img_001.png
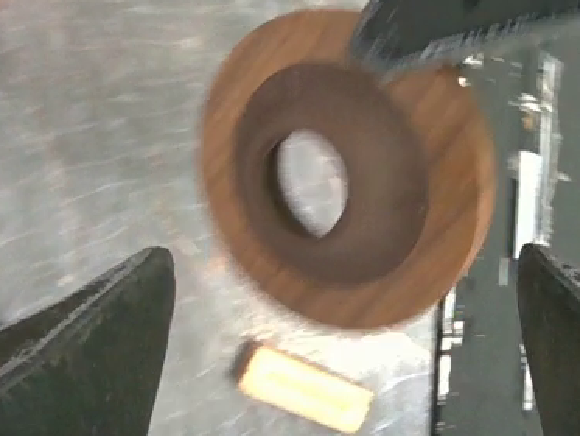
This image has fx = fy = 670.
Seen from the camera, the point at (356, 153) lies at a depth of 18.7 centimetres.
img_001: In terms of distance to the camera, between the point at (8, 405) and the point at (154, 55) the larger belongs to the point at (154, 55).
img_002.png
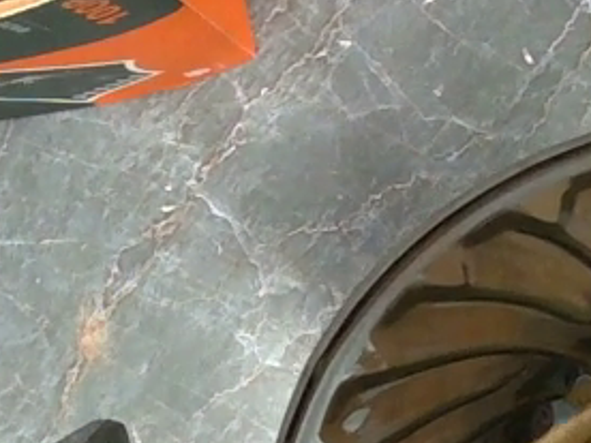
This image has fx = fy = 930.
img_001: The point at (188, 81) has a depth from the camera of 36.7 centimetres.
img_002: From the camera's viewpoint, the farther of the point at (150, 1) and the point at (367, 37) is the point at (367, 37).
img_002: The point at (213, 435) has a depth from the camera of 31.6 centimetres.
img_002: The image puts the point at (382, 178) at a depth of 30.6 centimetres.
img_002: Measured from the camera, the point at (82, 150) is 32.1 centimetres away.
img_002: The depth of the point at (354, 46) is 30.6 centimetres.
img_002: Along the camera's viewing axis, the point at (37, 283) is 32.4 centimetres out.
